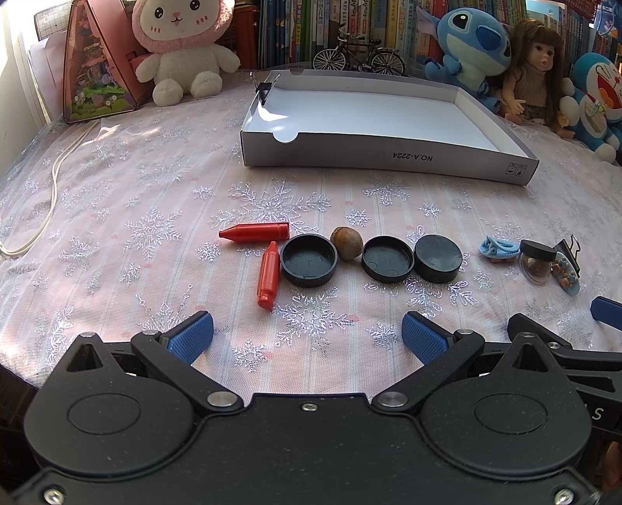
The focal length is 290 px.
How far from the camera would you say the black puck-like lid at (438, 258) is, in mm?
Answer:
170 mm
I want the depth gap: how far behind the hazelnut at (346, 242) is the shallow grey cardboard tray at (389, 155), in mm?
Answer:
59 mm
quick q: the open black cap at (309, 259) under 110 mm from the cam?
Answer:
no
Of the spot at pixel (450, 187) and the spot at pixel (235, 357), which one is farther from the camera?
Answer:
the spot at pixel (450, 187)
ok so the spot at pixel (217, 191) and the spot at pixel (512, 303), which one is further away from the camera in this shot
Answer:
the spot at pixel (217, 191)
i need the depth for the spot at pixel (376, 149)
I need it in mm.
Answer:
231 mm
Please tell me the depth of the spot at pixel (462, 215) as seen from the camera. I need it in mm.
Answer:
213 mm
